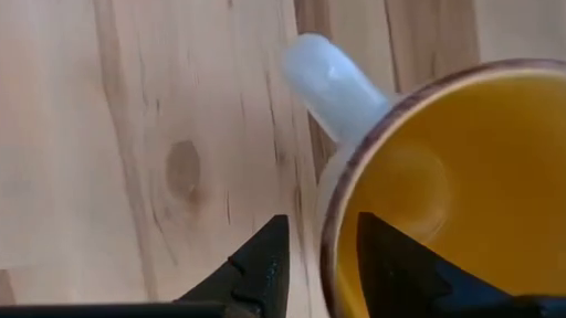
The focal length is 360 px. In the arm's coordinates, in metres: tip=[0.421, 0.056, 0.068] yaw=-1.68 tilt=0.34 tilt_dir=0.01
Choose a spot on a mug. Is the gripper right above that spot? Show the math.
Mug: at (489, 207)
Where the gripper would land: (317, 202)
Offset right in the picture ≈ 0.067 m
Offset up in the picture ≈ 0.002 m
Picture right, in the arm's axes = (cos(yaw), sin(yaw)) = (cos(-1.68), sin(-1.68)) = (-0.109, -0.994)
Picture up, in the arm's axes = (-sin(yaw), cos(yaw)) = (0.994, -0.109)
Move = offset right · picture right + offset up · picture up = 0.067 · (-0.109, -0.994) + 0.002 · (0.994, -0.109) = (-0.005, -0.067) m
Target = tip + move = (0.421, 0.056) + (-0.005, -0.067) = (0.416, -0.011) m
Length of the move = √((-0.005)² + (-0.067)²) = 0.067 m
Lined up (within 0.02 m)? 0.067 ≥ 0.02, so no
